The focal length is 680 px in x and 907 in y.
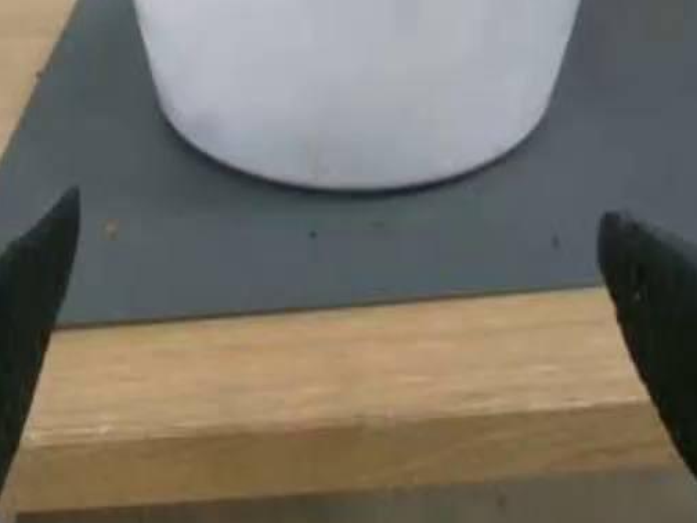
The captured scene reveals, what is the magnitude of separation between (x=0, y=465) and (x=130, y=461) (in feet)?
0.353

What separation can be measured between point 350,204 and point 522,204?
0.067 meters

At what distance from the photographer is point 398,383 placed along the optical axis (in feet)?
0.690

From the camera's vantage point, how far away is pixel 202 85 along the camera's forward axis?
0.256 m

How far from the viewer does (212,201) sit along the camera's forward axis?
26.7cm

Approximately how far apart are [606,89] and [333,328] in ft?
0.615

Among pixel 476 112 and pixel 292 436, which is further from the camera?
pixel 476 112

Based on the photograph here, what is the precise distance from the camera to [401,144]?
25.5cm

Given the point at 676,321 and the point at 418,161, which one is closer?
the point at 676,321

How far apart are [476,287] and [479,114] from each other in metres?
0.055

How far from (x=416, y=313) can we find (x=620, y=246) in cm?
11.4

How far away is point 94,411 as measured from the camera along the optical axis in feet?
0.654

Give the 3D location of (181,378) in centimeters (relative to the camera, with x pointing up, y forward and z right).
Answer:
(-2.8, 20.9, -5.3)

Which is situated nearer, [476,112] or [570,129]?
[476,112]

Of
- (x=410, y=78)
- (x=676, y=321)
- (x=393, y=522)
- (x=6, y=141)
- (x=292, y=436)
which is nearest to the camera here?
(x=676, y=321)

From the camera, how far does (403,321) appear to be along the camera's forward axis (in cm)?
22.7

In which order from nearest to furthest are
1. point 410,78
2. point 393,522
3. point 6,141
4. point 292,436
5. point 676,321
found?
1. point 676,321
2. point 292,436
3. point 410,78
4. point 6,141
5. point 393,522

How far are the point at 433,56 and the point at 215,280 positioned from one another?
0.097 m

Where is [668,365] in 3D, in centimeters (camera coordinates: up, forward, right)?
(-1.2, 10.9, 4.9)

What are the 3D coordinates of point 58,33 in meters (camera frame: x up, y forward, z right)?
(0.105, 0.392, -0.177)

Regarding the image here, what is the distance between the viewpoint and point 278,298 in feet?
0.760

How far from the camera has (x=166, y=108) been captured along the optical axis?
291mm

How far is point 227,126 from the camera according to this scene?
26.1cm
